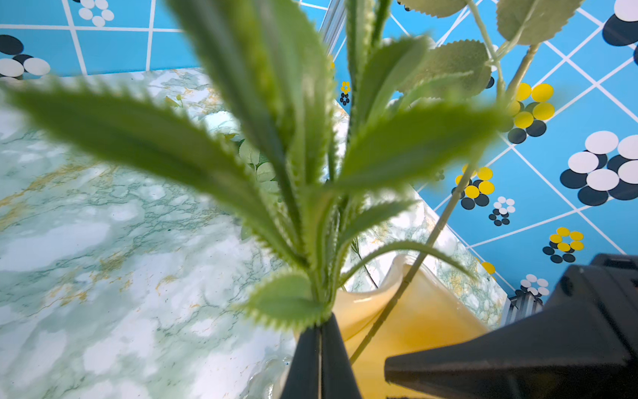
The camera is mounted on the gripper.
Prompt: what is distance of the point at x=135, y=38 to the camera
I need it in centimeters.
Response: about 38.3cm

Prompt: The point at x=573, y=51 is how far from the camera? I need it in centimeters.
Response: about 39.1cm

Prompt: how far away is the point at x=94, y=316 from the point at x=164, y=315
I need it in centimeters.
Response: about 6.1cm

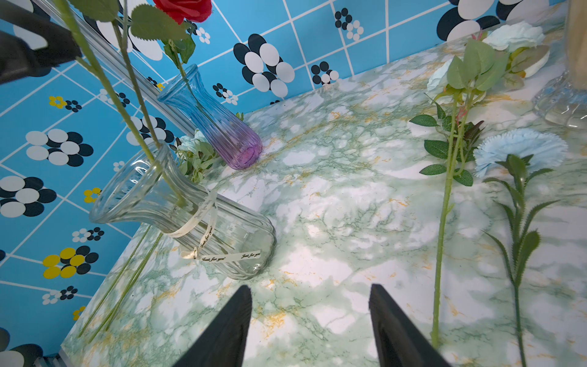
Prompt: what is distance of the blue-purple vase located at x=215, y=127 to the camera
I need it in centimeters.
Response: about 44.3cm

Prompt: The point at x=383, y=65 is how far from the camera? I need it in centimeters.
Response: about 49.1cm

Prompt: how far away is the point at x=205, y=42 from the blue-purple vase located at x=215, y=127
I need it in centimeters.
Response: about 27.9cm

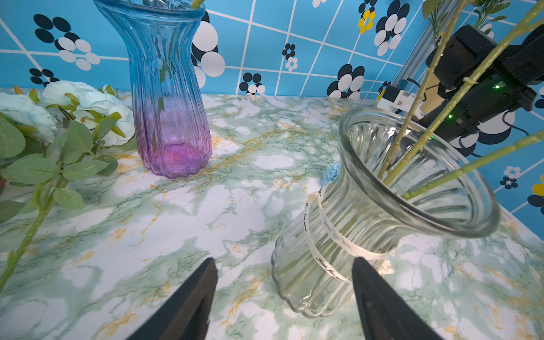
Prompt: what is distance of the blue-purple vase located at x=167, y=102 to the camera
I need it in centimeters.
Response: about 24.1cm

Prompt: The point at x=215, y=145 is how far from the camera? I need it in centimeters.
Response: about 38.3cm

Prompt: how far away is the blue-purple vase located at x=167, y=102 from the point at x=215, y=145
I need it in centimeters.
Response: about 14.8cm

